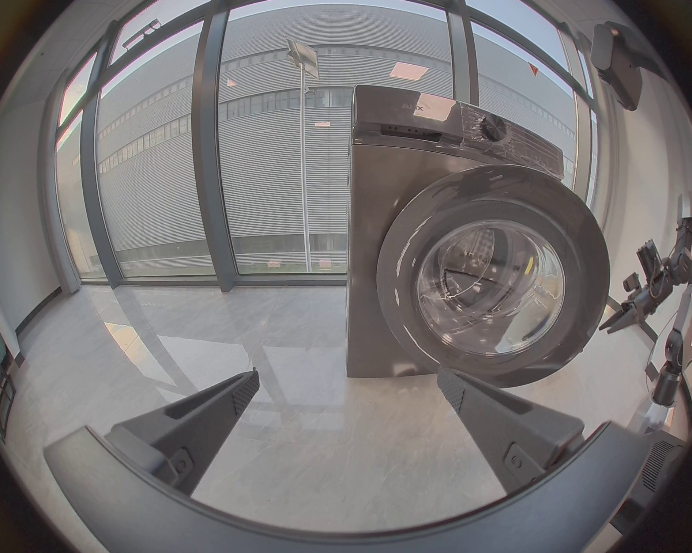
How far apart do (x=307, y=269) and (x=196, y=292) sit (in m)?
0.83

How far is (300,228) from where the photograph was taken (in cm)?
114.7

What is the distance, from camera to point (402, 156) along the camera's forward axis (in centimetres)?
31.8

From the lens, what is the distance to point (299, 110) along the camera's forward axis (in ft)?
2.69

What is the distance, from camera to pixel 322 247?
1.21 meters

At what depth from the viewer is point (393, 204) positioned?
0.37 metres

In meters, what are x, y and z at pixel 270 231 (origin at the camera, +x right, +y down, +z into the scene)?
(-0.482, -0.287, 1.144)

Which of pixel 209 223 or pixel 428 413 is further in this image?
pixel 209 223

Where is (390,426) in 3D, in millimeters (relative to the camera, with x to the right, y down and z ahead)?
(142, 471, 493)

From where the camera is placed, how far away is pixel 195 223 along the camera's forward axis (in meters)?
1.04

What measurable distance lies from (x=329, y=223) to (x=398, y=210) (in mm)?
815

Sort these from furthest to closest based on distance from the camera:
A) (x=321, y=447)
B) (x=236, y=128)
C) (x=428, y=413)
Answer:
(x=236, y=128) > (x=428, y=413) > (x=321, y=447)

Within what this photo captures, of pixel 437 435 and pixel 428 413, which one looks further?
pixel 428 413

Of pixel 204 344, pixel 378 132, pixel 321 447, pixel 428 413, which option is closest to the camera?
pixel 378 132

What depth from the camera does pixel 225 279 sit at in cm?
112.1

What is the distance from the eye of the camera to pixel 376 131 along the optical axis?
0.974 ft

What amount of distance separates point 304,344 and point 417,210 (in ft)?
2.31

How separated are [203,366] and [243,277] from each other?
719mm

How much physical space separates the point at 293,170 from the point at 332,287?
0.76 metres

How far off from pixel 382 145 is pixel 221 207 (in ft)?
3.68

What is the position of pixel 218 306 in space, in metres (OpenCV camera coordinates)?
(-0.770, 0.181, 1.015)

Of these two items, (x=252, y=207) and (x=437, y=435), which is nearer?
(x=437, y=435)

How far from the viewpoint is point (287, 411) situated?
53.1cm
